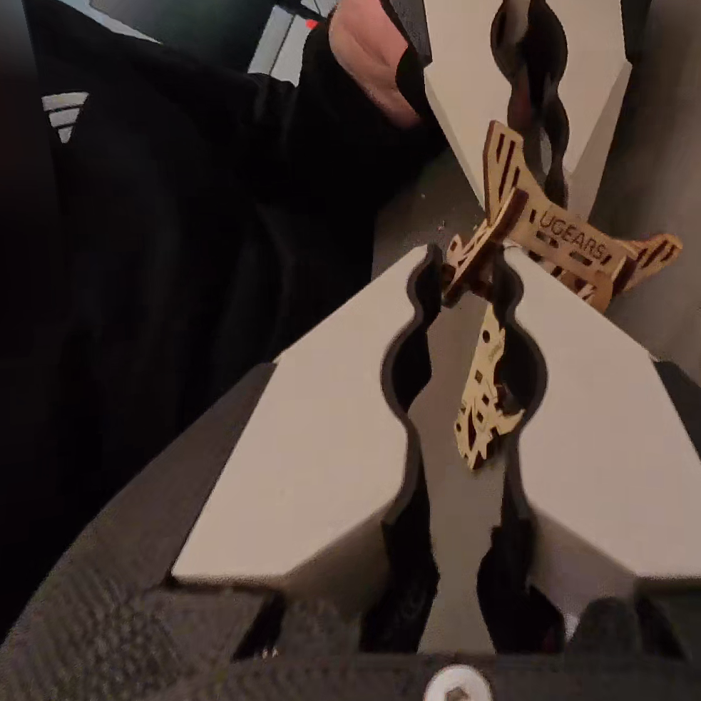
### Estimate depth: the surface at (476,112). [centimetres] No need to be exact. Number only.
16

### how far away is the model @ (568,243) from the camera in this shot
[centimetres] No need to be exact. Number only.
13

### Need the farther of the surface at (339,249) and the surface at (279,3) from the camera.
surface at (279,3)

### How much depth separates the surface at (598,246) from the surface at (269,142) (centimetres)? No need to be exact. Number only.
29

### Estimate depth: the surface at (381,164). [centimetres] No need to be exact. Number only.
39

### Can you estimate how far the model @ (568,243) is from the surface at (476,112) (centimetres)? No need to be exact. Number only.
6

